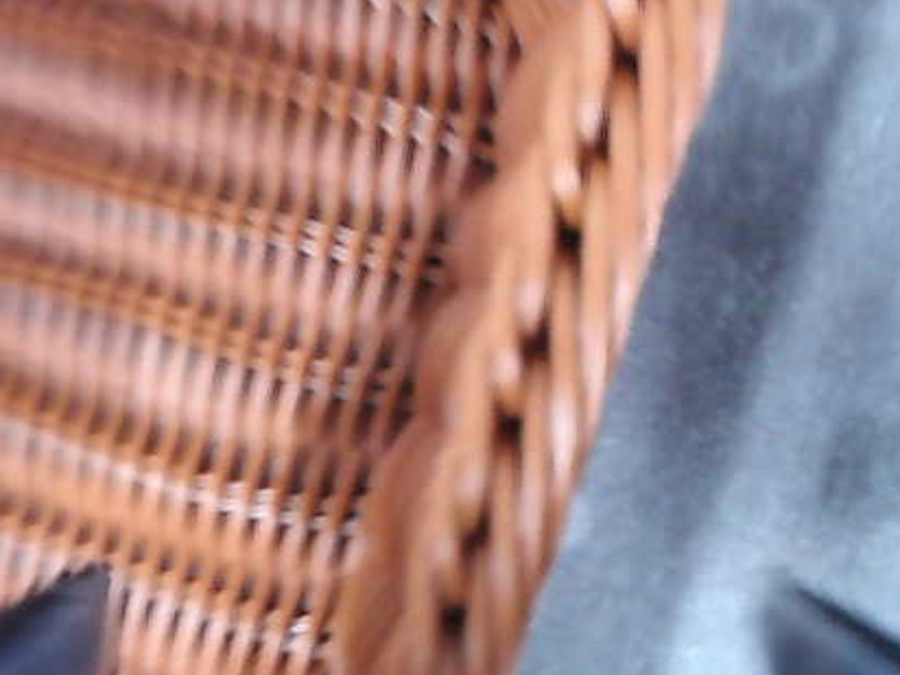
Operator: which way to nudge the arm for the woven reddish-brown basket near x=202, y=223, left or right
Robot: Left
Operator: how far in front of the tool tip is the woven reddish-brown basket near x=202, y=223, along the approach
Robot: About 6.0cm
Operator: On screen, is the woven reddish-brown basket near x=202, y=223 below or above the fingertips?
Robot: Above
